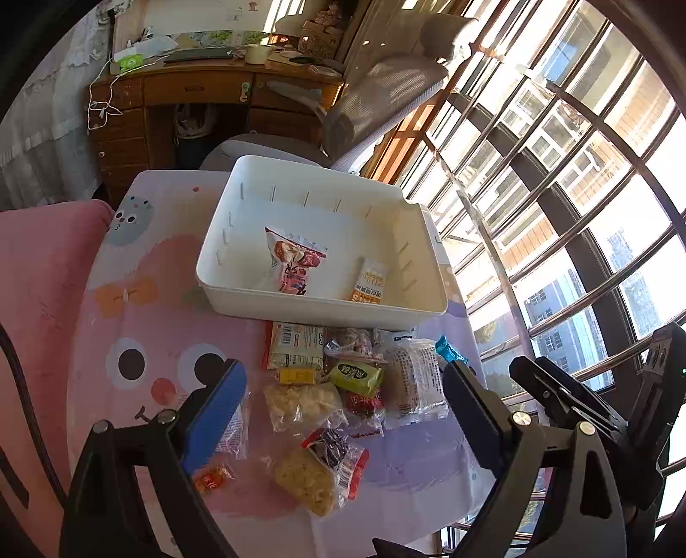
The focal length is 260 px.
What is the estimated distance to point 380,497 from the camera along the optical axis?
0.874ft

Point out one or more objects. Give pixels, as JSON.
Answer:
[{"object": "cream mug", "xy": [256, 53]}, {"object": "green-and-white tissue pack", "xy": [127, 63]}, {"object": "white cable", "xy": [101, 110]}]

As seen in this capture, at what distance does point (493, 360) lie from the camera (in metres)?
0.507

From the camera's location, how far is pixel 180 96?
2.300ft

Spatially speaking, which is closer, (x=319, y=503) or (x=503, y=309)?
(x=319, y=503)

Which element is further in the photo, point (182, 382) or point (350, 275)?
point (350, 275)

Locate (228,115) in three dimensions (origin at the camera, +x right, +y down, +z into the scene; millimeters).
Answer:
(-617, -958, 1111)

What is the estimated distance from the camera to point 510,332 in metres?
0.471

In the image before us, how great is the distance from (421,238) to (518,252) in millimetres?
248

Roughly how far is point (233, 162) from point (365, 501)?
0.618 metres

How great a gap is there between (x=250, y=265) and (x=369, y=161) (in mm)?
769

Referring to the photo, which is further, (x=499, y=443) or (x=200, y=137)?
(x=200, y=137)

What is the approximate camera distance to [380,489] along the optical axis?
0.272m

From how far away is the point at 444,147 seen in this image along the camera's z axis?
67.9cm

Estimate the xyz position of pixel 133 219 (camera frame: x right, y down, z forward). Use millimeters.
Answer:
(-361, -123, 340)

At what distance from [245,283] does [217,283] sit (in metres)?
0.041

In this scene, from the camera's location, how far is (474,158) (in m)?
0.576

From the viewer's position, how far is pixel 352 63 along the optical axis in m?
0.751
